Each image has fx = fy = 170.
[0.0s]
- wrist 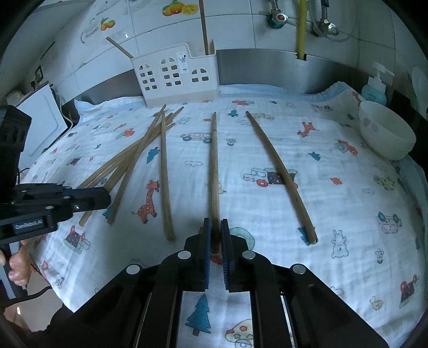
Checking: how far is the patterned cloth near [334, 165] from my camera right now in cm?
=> 16.1 centimetres
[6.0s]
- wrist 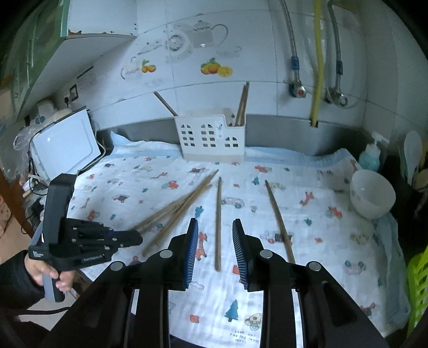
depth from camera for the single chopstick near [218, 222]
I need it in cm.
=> 29.6 centimetres
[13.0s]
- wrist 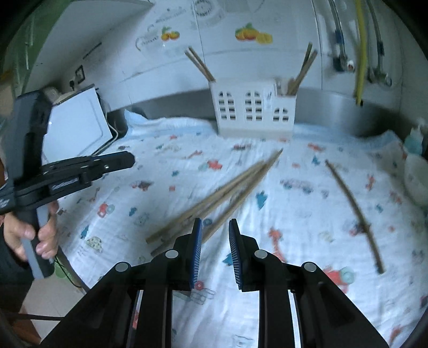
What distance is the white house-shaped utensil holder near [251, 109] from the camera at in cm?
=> 33.2 centimetres
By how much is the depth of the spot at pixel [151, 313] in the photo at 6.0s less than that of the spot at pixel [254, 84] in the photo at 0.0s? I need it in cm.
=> 32.5 centimetres
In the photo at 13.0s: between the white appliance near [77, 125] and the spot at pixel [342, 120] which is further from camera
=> The white appliance near [77, 125]
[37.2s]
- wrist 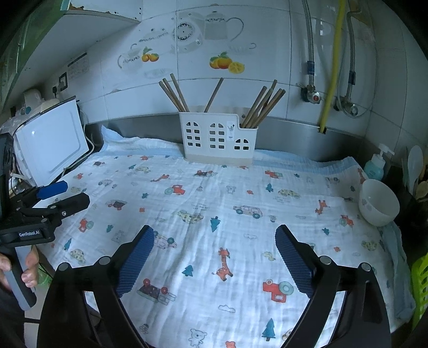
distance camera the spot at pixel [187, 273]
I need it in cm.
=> 20.8 centimetres
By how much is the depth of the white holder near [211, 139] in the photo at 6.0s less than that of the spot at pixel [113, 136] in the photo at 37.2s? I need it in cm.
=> 8.2 centimetres
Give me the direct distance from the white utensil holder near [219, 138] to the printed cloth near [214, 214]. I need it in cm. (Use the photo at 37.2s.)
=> 19.2 centimetres
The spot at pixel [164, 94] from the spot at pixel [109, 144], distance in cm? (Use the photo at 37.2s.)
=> 30.4 centimetres
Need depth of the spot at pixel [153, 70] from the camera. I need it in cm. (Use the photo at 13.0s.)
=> 43.1 centimetres
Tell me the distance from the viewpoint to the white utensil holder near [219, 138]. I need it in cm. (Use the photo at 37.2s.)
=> 39.4 centimetres
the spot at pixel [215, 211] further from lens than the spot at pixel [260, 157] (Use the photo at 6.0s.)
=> No
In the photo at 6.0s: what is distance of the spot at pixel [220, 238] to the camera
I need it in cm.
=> 26.6 centimetres
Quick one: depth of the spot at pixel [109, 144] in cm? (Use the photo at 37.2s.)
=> 54.9 centimetres
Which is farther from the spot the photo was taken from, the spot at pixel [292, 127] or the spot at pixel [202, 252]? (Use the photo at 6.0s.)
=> The spot at pixel [292, 127]
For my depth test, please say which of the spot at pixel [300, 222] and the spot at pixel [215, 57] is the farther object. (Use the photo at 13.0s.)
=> The spot at pixel [215, 57]
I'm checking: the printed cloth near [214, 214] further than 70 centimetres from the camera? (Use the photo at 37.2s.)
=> No
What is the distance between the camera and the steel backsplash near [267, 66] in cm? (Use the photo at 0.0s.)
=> 32.8 centimetres
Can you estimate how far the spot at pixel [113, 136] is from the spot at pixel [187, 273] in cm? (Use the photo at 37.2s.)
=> 54.8 centimetres
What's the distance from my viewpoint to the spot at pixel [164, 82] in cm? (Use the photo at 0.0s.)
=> 31.1 centimetres
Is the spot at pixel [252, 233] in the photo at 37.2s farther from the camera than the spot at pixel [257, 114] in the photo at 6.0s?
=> No
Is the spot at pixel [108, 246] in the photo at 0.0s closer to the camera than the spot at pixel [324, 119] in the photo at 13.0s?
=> Yes
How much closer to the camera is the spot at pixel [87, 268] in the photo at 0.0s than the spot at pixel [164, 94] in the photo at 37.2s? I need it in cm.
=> 34.8 centimetres
